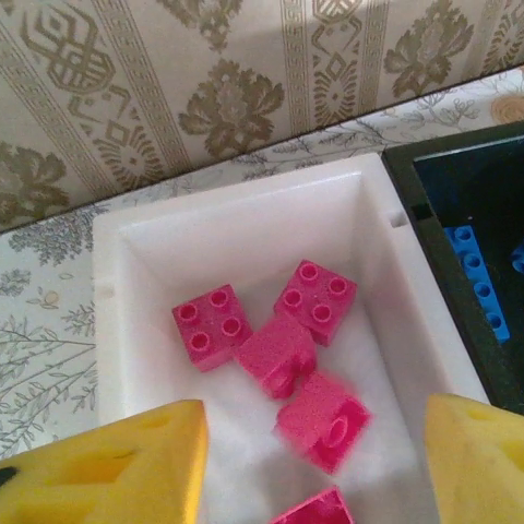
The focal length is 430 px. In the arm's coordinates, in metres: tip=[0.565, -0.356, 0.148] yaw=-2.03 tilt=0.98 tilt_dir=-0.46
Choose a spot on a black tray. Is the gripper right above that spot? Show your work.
Black tray: at (427, 235)
Going straight down, the gripper lands at: (316, 462)
Error right in the picture: about 0.042 m
Error up in the picture: about 0.072 m
Picture right, in the arm's axes = (cos(yaw), sin(yaw)) = (cos(-2.03), sin(-2.03)) = (-0.443, -0.896)
Picture up, in the arm's axes = (-sin(yaw), cos(yaw)) = (0.896, -0.443)
Move = error right * picture right + error up * picture up = 0.042 * (-0.443, -0.896) + 0.072 * (0.896, -0.443) = (0.046, -0.070) m
New position = tip + move = (0.565, -0.356) + (0.046, -0.070) = (0.611, -0.426) m
Length of the move = sqrt(0.046^2 + (-0.070)^2) = 0.084 m
Lined up (within 0.02 m)? 0.084 >= 0.02, so no
